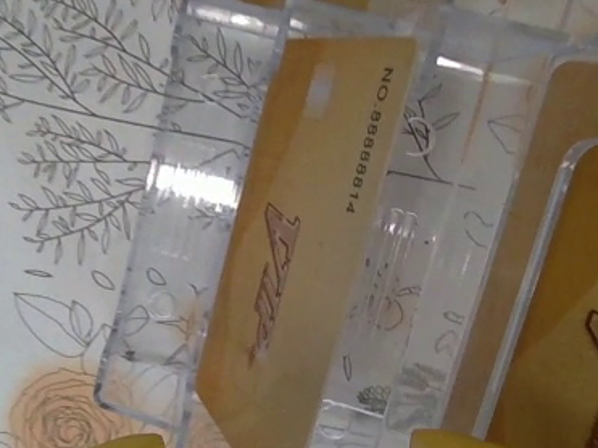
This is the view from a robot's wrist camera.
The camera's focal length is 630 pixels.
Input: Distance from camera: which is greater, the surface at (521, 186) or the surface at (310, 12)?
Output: the surface at (310, 12)
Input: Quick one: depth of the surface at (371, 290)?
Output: about 17.5 cm
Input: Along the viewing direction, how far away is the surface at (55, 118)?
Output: about 17.2 cm
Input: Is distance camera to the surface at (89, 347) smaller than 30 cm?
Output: yep
